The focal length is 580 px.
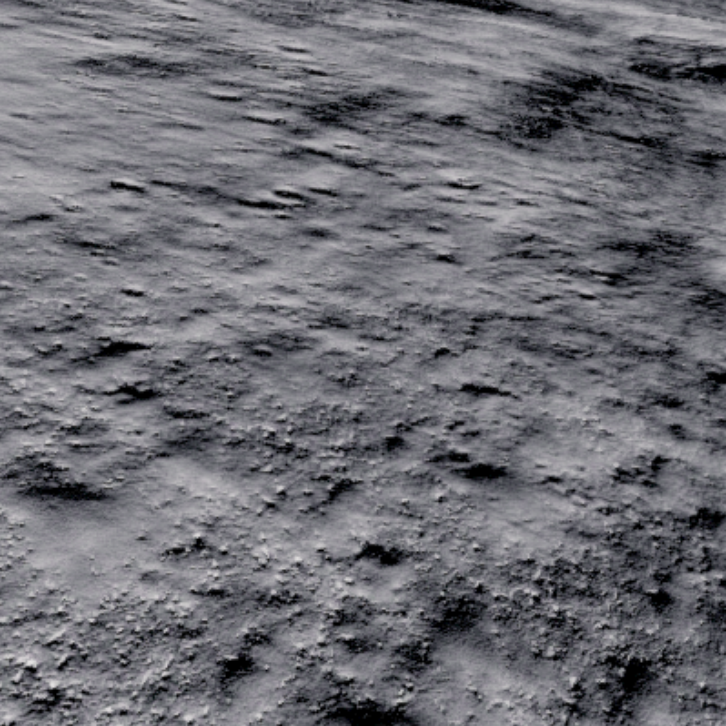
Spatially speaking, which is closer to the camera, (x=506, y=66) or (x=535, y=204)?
(x=535, y=204)

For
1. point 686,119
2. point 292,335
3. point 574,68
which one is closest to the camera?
point 292,335

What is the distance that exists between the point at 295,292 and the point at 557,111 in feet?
68.7

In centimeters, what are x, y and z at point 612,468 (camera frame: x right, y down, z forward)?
(408, 175, 1007)

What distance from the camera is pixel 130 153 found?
14443 mm

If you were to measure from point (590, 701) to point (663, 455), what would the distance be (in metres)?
5.16

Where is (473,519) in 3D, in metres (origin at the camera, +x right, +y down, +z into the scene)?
(1.52, 2.20, 8.38)

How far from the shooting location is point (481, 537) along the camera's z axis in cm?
818

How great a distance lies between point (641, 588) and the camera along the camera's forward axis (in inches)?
329

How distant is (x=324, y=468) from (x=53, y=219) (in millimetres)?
7642

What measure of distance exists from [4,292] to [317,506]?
621 centimetres

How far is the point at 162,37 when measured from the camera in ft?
77.1

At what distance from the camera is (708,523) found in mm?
9744

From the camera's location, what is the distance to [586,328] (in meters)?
13.4

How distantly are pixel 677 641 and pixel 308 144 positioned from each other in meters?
15.5

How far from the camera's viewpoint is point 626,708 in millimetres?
6985

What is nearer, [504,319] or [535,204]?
[504,319]

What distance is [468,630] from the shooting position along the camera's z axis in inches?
279

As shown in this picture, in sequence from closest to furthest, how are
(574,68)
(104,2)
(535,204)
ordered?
(535,204), (104,2), (574,68)

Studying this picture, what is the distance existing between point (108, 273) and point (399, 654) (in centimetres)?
789

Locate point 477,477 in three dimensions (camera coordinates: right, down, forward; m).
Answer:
(1.70, 1.73, 9.03)

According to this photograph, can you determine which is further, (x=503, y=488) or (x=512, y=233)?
(x=512, y=233)

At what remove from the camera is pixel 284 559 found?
6.99 m
